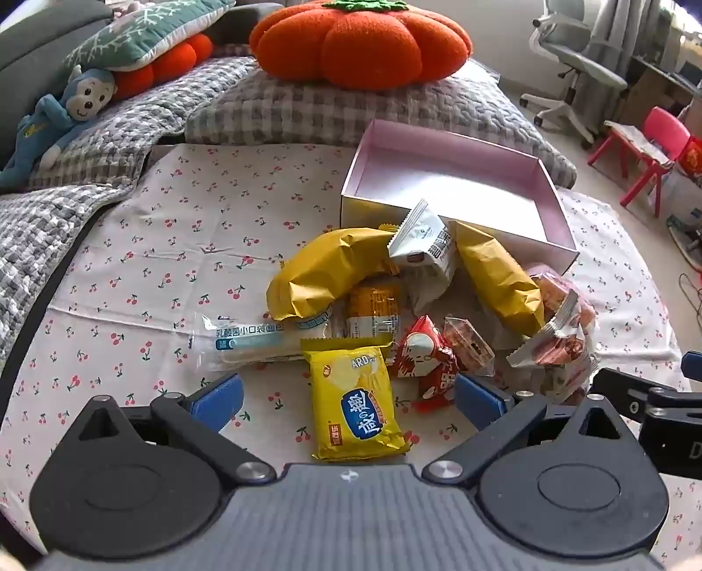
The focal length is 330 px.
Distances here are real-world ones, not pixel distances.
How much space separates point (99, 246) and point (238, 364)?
261mm

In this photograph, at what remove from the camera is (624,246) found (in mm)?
360

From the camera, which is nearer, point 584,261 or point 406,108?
point 584,261

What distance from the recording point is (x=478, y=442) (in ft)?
0.221

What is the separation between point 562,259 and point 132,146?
1.897 feet

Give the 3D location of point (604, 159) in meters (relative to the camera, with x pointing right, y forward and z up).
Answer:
(1.413, 1.251, 0.763)

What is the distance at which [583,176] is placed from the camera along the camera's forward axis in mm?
1115

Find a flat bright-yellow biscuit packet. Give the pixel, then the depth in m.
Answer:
(353, 406), 0.208 m

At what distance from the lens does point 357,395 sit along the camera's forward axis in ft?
0.695

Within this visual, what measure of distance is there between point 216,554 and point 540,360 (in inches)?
8.59

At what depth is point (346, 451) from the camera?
0.647 ft

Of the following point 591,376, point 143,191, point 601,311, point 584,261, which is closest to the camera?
point 591,376

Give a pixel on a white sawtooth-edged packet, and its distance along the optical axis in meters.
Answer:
(423, 247), 0.248 meters

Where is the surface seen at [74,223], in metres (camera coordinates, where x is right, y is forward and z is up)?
(-0.335, 0.287, 0.091)

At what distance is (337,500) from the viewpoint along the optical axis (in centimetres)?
5.2

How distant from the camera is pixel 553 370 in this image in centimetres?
19.7

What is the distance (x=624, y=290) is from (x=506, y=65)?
2180mm

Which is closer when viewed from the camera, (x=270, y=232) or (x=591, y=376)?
(x=591, y=376)

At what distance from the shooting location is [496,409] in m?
0.094
